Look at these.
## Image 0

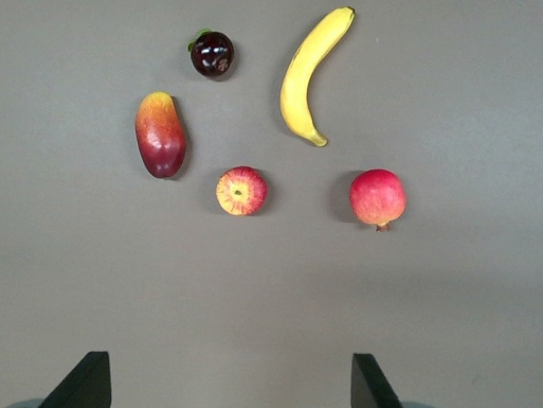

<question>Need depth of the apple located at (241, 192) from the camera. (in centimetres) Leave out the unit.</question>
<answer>56.0</answer>
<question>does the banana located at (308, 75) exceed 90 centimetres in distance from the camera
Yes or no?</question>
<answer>no</answer>
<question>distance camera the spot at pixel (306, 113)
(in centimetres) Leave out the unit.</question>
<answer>58.7</answer>
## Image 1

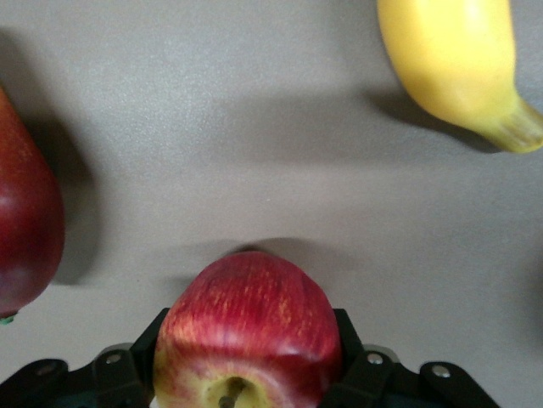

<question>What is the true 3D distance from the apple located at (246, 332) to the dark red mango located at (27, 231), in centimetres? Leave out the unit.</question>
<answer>9.3</answer>
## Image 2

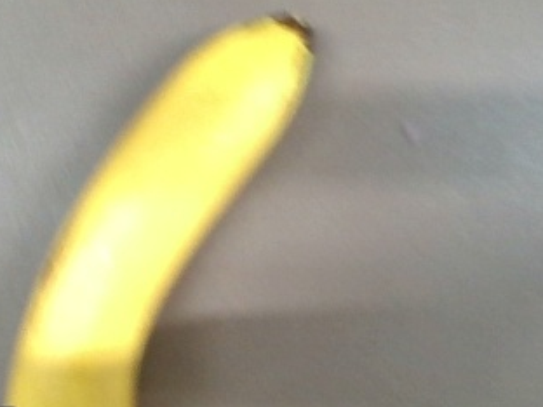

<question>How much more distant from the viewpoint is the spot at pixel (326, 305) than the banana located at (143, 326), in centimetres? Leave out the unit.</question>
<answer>3.2</answer>
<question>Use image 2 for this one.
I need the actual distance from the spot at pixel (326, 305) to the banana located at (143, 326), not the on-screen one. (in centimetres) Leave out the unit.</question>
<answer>6.6</answer>
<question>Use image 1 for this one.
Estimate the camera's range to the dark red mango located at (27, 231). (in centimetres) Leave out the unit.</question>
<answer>12.5</answer>
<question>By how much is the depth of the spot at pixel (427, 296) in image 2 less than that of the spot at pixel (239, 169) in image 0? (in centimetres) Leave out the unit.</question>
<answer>32.9</answer>
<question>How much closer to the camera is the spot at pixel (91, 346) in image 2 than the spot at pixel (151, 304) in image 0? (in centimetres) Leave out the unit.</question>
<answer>45.2</answer>
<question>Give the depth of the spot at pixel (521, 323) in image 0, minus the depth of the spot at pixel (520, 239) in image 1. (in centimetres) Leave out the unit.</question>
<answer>47.8</answer>
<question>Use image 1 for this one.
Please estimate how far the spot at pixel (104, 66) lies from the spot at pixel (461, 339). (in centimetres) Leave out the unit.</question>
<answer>21.7</answer>
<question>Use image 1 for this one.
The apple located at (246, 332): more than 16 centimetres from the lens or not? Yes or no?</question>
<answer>no</answer>
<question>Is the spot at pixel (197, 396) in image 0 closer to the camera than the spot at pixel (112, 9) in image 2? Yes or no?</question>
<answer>no</answer>
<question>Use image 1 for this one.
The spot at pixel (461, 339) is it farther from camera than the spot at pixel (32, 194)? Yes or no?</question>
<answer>yes</answer>
